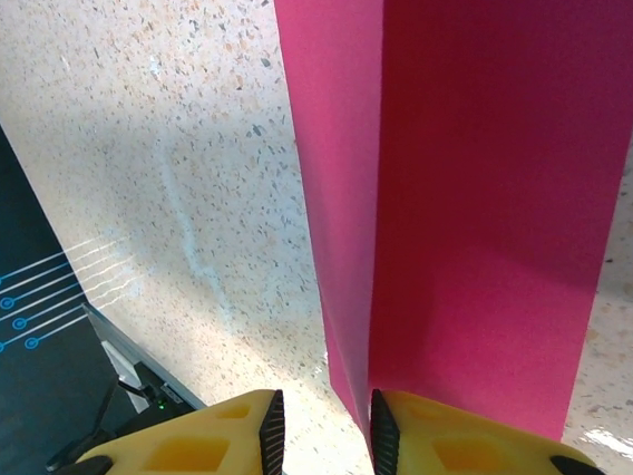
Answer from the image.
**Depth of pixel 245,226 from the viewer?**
202mm

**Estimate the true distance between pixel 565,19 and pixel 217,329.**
259mm

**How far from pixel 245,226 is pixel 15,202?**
572mm

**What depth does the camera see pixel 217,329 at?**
289mm

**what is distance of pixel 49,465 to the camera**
395mm

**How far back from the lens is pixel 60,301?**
676mm

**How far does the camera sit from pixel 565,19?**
78mm

